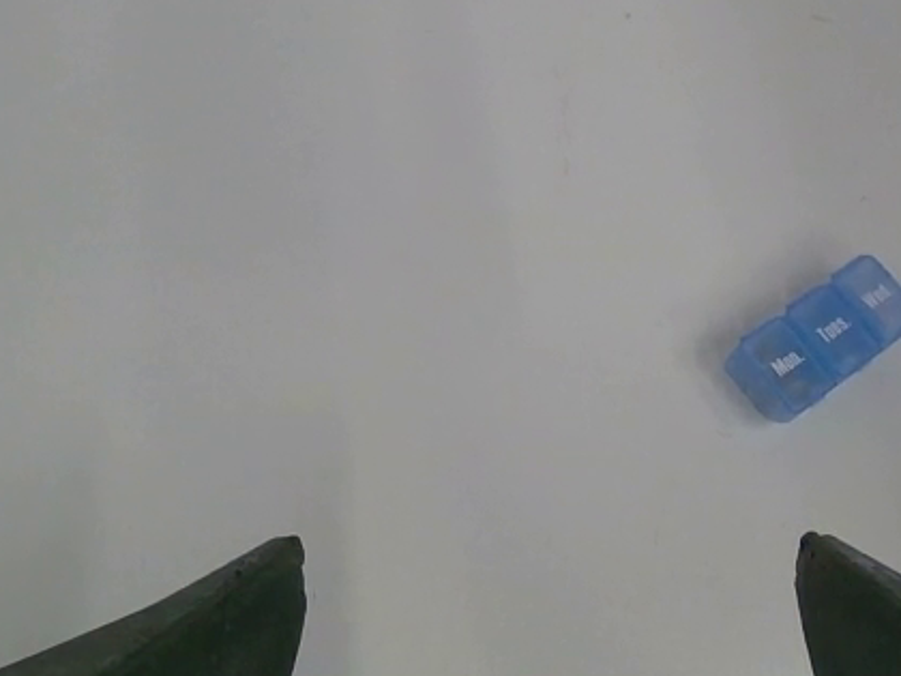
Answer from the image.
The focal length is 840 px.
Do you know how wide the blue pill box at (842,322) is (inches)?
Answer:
1.5 inches.
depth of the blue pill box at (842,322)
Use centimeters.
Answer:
35.1 centimeters.
